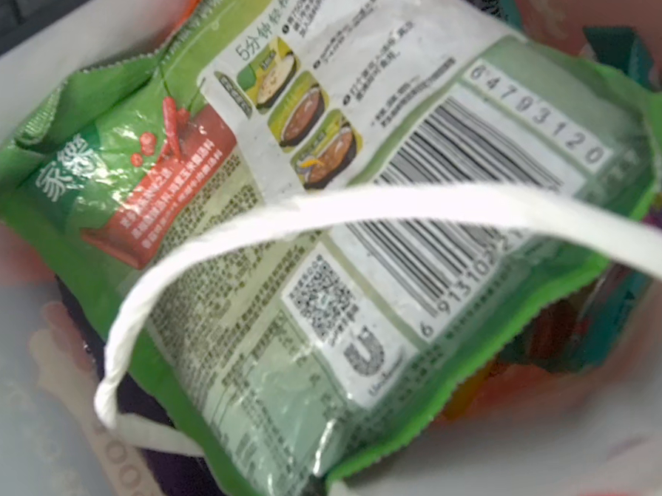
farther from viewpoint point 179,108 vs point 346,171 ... point 179,108
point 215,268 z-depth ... 115 mm
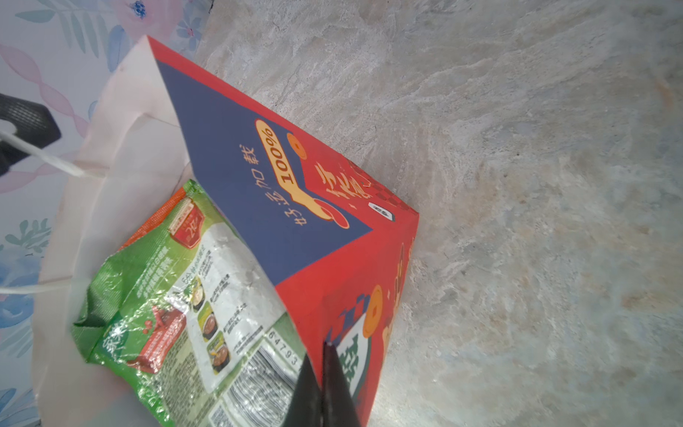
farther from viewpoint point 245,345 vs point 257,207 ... point 245,345
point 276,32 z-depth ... 437 mm
